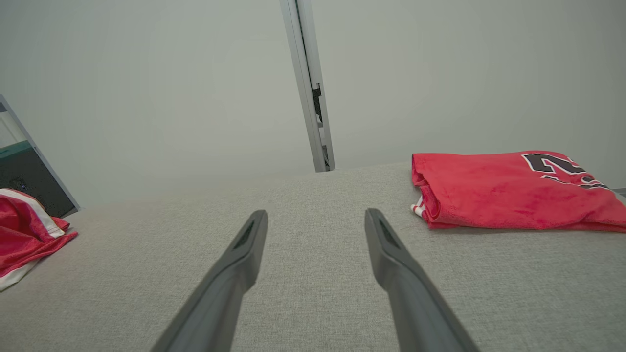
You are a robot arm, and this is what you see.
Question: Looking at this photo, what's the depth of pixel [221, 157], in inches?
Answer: About 30.9 in.

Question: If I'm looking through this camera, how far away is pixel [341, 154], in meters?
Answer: Looks like 0.758 m.

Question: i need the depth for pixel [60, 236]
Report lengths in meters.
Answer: Its depth is about 0.398 m.

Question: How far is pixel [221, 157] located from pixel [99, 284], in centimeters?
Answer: About 55.3 cm.

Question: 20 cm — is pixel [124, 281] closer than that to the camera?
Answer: nope

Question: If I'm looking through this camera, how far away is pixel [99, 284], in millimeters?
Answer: Depth: 285 mm.

